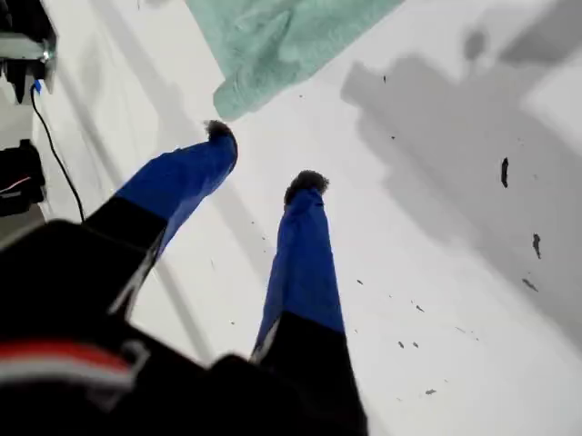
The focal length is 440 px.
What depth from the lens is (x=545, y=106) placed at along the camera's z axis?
142 millimetres

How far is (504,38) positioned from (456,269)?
0.296 ft

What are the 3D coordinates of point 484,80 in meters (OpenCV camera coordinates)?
(0.068, -0.048, 0.157)

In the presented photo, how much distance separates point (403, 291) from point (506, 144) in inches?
3.38

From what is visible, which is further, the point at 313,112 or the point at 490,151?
the point at 313,112

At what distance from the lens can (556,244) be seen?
15.3 cm

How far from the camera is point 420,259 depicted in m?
0.20

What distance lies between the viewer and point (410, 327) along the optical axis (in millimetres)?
216

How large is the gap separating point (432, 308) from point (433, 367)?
3.1cm

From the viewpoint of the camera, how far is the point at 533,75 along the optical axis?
0.468 feet

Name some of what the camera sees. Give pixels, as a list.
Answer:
- tshirt (281,42)

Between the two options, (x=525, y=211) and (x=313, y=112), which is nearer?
(x=525, y=211)

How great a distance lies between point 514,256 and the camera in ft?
0.55

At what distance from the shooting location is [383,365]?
23.8 centimetres

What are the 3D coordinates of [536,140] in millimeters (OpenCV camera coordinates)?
(81, -25, 148)

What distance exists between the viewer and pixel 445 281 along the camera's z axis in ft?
0.64

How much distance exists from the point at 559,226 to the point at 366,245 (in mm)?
92

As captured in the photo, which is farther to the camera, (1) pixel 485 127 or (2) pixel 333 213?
(2) pixel 333 213
